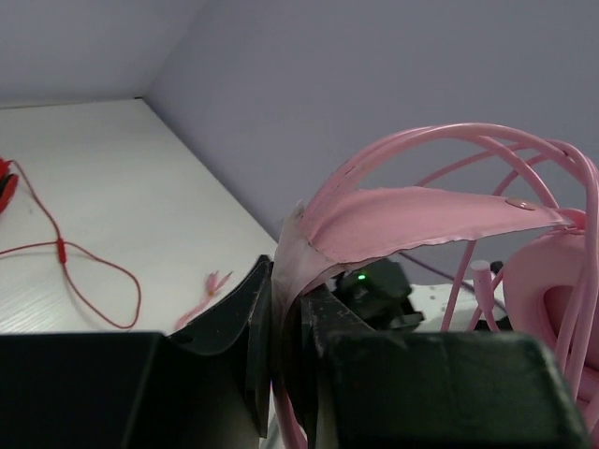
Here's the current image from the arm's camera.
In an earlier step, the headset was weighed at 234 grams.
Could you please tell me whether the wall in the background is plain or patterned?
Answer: Plain, with no pattern
camera to point x=25, y=435 distance pls
(Unit: millimeters) Number only.
Answer: 29
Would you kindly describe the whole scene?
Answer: Dark gripper fingers are in the foreground, with a pink item that looks like a headset with a curved band and thin pink strands just beyond them. Behind it is a white surface with a red cable on the left, a small pink item near the middle and a dark object further right. A plain grey wall fills the background.
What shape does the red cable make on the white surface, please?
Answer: A narrow, curving loop
Camera-to-headband at x=421, y=220 range, in millimeters? Number only.
Answer: 131
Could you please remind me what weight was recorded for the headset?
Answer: 234 grams
